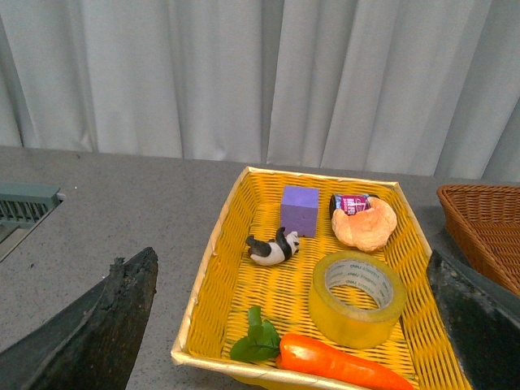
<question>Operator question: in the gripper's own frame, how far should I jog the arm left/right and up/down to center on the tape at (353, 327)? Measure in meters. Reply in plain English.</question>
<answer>The alignment correction needed for the tape at (353, 327) in gripper coordinates is 0.09 m to the right and 0.22 m down.</answer>
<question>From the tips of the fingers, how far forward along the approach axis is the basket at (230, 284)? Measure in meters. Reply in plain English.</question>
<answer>Ignoring sideways offset, the basket at (230, 284) is ahead of the fingertips along the gripper's pointing direction by 0.23 m.</answer>
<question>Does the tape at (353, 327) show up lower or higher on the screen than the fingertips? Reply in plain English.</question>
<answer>In the shot, the tape at (353, 327) appears lower than the fingertips.</answer>
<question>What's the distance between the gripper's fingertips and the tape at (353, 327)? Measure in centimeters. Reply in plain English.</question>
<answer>The Euclidean distance from the gripper fingertips to the tape at (353, 327) is 28 cm.</answer>
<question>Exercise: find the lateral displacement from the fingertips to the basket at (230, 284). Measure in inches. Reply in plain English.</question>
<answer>The arm's lateral step to align the jaws with the basket at (230, 284) is 2 in to the left.</answer>
